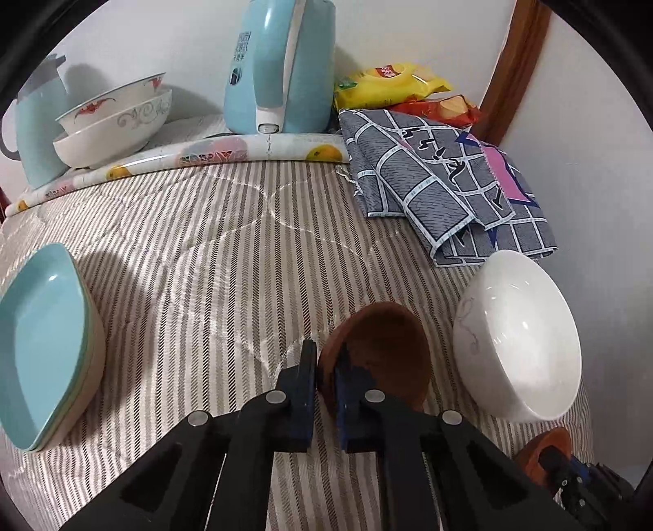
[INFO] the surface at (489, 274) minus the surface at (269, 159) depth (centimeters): -11.5
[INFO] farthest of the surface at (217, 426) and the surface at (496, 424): surface at (496, 424)
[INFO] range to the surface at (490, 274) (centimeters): 13.4
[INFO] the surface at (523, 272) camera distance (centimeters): 14.9
